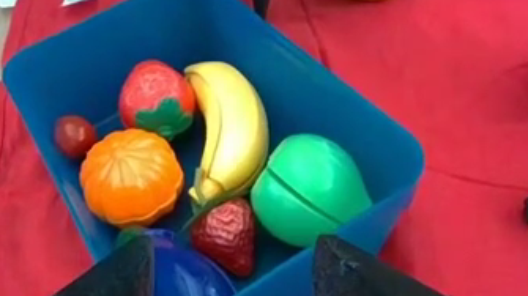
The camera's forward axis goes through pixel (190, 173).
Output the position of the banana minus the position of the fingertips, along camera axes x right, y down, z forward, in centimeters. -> (1.3, -3.4, 14.5)
